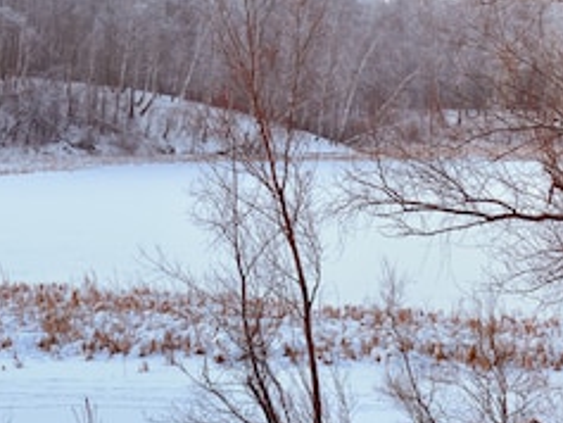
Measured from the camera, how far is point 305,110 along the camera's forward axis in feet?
31.8

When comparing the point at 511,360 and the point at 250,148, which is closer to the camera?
the point at 250,148

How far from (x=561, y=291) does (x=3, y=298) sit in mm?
9658

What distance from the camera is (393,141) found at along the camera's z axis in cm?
972

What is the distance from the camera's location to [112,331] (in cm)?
1460

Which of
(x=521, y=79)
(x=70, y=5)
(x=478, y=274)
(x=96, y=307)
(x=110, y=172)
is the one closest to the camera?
(x=521, y=79)

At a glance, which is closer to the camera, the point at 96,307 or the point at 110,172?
the point at 96,307

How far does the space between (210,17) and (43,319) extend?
695 centimetres

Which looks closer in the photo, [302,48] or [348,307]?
[302,48]

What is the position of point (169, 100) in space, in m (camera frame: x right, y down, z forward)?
(-7.80, -7.72, 67.58)

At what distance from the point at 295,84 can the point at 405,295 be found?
8932mm

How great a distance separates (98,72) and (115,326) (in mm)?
52072

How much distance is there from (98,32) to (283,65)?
5572cm

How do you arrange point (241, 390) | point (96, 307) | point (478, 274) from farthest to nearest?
point (478, 274) → point (96, 307) → point (241, 390)

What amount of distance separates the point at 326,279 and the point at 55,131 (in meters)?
43.1

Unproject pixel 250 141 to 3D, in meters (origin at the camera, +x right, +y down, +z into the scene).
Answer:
(-0.31, -0.70, 9.69)

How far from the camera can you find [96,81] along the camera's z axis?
206 feet

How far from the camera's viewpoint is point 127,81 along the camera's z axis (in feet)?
217

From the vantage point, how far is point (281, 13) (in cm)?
953

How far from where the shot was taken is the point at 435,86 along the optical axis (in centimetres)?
1015

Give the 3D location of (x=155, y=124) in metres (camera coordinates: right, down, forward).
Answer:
(-8.28, -5.71, 63.71)

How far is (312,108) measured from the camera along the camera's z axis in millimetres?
9835

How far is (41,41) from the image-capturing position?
65.3m
